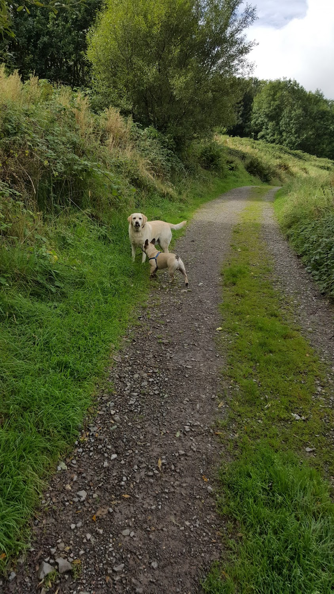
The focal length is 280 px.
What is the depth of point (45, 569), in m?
1.722
